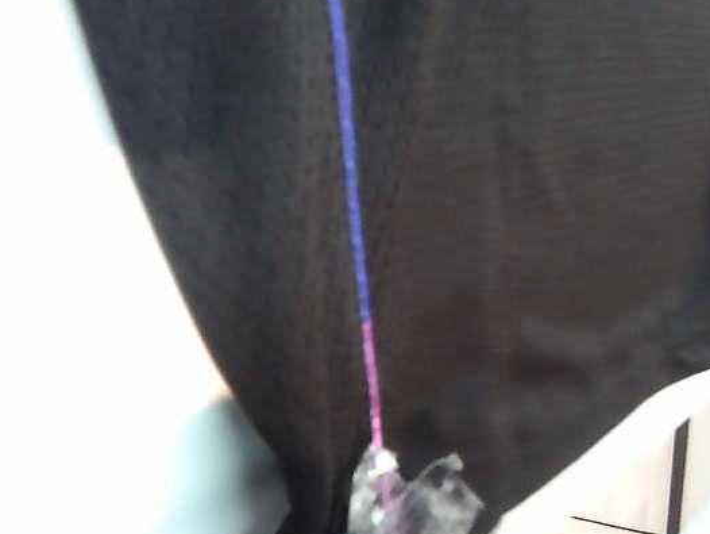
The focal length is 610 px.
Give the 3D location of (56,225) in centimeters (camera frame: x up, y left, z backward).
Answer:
(0.5, 3.8, -8.0)

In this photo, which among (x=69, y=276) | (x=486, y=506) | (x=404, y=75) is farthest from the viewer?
(x=486, y=506)

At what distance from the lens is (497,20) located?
129 millimetres

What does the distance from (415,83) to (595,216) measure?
0.091 meters

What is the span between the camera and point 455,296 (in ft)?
0.450

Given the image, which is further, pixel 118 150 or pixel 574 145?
pixel 574 145

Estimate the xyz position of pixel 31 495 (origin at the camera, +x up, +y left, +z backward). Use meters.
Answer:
(-0.030, 0.043, -0.083)

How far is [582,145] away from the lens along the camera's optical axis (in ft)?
0.538

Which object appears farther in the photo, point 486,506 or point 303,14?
point 486,506

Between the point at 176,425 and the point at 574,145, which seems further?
the point at 574,145

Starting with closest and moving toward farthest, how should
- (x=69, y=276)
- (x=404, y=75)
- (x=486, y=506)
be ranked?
(x=69, y=276) → (x=404, y=75) → (x=486, y=506)

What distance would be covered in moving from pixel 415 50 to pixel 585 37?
0.068 m

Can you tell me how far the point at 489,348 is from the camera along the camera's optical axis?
0.495ft

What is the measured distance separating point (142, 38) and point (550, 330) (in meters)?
0.132

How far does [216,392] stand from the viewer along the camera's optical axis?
0.327 ft

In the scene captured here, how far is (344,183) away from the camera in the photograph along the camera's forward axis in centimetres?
10.5

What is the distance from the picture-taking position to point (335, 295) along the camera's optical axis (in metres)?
0.107

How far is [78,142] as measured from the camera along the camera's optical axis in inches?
3.15

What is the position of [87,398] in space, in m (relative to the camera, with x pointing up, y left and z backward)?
(-0.018, 0.037, -0.086)

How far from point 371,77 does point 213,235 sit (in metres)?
0.040

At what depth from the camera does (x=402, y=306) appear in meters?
0.125

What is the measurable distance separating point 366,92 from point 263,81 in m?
0.023
